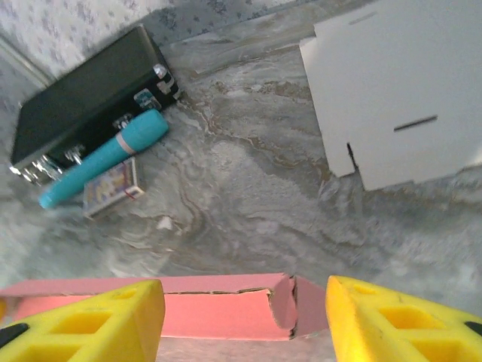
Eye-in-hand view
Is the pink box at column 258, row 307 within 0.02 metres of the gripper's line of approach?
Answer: No
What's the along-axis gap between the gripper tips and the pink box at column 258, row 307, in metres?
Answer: ~0.023 metres
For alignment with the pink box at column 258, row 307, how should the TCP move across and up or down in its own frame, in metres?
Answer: 0.006 metres to the right; 0.033 metres down
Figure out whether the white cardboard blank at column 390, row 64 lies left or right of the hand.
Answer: Right
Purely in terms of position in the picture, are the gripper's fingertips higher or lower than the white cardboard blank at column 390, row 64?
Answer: Lower
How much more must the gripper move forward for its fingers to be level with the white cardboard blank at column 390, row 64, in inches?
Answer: ~12.1 inches
